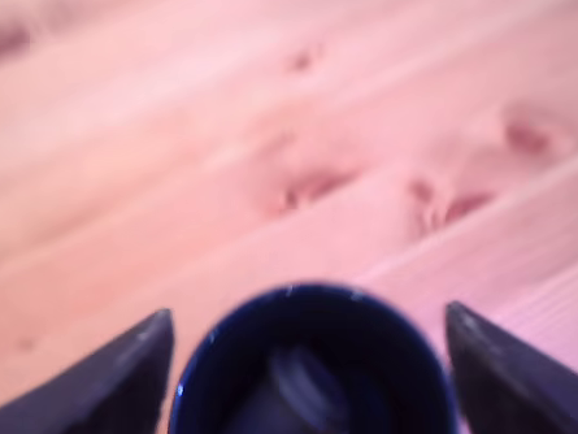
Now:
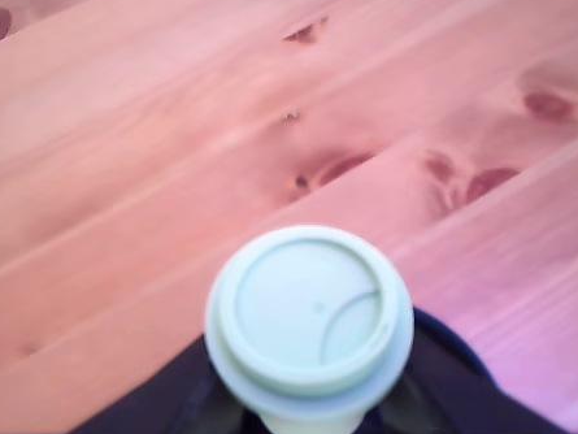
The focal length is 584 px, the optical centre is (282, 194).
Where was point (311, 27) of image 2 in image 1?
[307, 56]
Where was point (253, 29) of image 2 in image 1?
[255, 55]
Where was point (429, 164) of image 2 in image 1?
[411, 187]
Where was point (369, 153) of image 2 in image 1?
[356, 174]
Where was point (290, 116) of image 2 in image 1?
[283, 137]
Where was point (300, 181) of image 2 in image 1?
[290, 197]
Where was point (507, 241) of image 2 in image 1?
[482, 261]
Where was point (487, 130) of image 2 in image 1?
[469, 158]
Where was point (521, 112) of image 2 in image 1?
[500, 143]
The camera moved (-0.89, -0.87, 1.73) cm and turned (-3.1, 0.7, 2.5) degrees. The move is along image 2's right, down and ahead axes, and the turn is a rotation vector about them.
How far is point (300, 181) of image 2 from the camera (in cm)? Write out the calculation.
Match in image 1: (290, 197)
Lens distortion: small
With the camera's turn undone = (290, 197) rotated by (3.1, -0.7, -2.5) degrees = (282, 165)
Shift in x = 282 - 300 = -18 px
Pixels from centre = 282 - 282 = 0 px
Depth = (focal length · move right - pixels from centre · move ahead) / shift = (584 · (-0.89) - 0 · 1.73) / (-18) = (-519.76 - 0) / (-18) = -519.76 / (-18) = 28.9 cm
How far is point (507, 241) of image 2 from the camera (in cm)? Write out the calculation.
Match in image 1: (482, 261)
Lens distortion: small
With the camera's turn undone = (482, 261) rotated by (3.1, -0.7, -2.5) degrees = (475, 220)
Shift in x = 475 - 507 = -32 px
Pixels from centre = 475 - 282 = 193 px
Depth = (focal length · move right - pixels from centre · move ahead) / shift = (584 · (-0.89) - 193 · 1.73) / (-32) = (-519.76 - 333.89) / (-32) = -853.65 / (-32) = 26.7 cm
